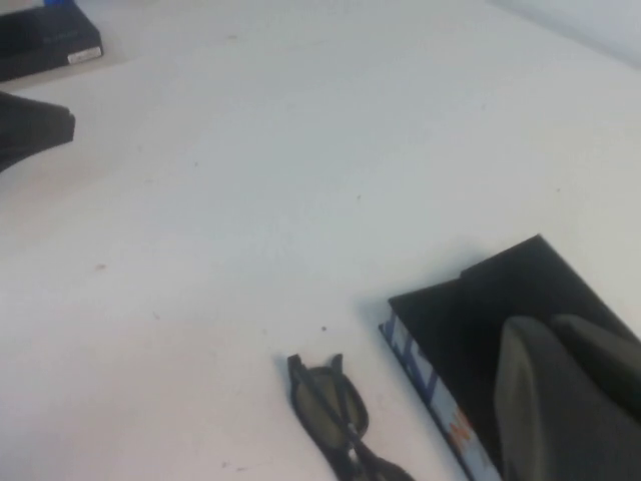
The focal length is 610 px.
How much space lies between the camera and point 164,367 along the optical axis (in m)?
0.443

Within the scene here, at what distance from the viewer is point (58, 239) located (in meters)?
0.533

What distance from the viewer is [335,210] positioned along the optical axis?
557 millimetres

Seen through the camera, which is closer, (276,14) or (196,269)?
(196,269)

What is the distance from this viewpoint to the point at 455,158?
0.609 metres

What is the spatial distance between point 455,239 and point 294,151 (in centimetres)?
19.0

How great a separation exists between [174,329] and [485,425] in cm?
23.7

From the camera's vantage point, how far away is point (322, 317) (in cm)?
47.4

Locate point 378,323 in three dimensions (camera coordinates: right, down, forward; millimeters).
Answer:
(46, 54, 470)

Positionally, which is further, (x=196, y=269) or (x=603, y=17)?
(x=603, y=17)

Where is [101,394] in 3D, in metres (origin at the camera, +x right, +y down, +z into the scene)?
(-0.152, 0.098, 0.428)

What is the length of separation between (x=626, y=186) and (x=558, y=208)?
0.082 meters

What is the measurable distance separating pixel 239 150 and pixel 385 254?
20.0cm

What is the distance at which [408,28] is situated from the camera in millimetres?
799

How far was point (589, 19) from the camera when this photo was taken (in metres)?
0.783

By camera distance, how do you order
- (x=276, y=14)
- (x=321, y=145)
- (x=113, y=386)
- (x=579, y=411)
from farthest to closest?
(x=276, y=14), (x=321, y=145), (x=113, y=386), (x=579, y=411)

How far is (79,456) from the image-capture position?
39.6 centimetres

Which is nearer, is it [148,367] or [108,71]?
[148,367]

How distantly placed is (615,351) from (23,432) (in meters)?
0.406

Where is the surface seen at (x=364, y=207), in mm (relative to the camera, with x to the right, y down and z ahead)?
(42, -42, 558)

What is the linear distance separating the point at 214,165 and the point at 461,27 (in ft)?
1.337

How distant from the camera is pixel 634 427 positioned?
78 mm

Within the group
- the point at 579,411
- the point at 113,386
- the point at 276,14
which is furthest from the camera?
the point at 276,14
